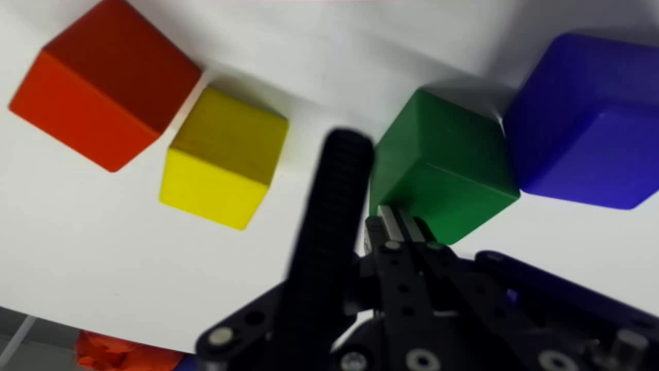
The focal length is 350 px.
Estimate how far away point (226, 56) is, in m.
0.178
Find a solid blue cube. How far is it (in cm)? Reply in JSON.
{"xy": [591, 124], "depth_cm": 11.9}
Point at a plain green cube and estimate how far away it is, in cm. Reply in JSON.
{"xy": [447, 154], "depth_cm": 15.0}
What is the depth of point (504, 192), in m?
0.148
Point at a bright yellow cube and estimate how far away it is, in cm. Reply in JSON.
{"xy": [221, 159], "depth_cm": 16.9}
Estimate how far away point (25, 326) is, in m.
1.901
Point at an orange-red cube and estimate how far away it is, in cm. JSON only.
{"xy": [103, 87], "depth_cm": 14.2}
